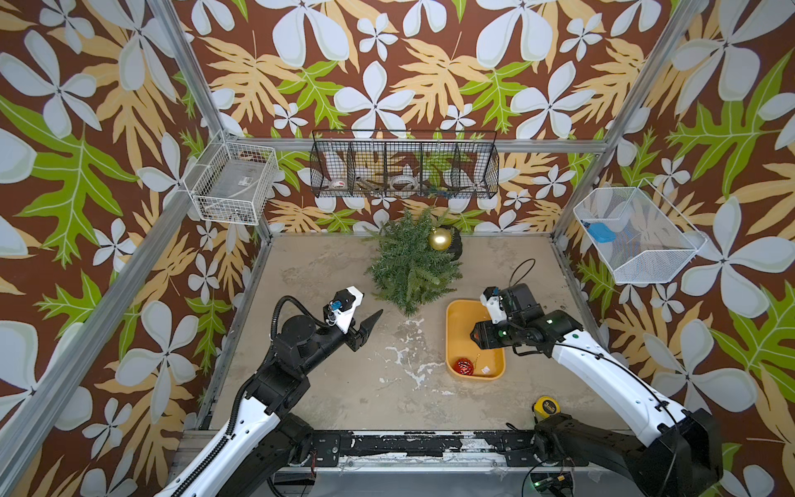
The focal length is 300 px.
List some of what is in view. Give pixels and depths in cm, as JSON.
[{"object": "black wire basket", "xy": [443, 164], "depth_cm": 99.1}, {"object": "yellow tape measure", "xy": [544, 406], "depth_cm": 80.2}, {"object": "white mesh basket", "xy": [653, 244], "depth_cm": 79.2}, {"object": "white wire basket", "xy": [232, 182], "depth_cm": 87.0}, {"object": "black mounting rail", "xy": [508, 447], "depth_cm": 75.7}, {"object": "blue object in basket", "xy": [599, 230], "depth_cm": 87.7}]
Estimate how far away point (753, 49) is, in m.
0.578
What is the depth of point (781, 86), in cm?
52.9
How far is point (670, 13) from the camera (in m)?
0.715
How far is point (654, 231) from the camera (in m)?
0.790
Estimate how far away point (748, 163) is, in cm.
57.2
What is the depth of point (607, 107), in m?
0.879
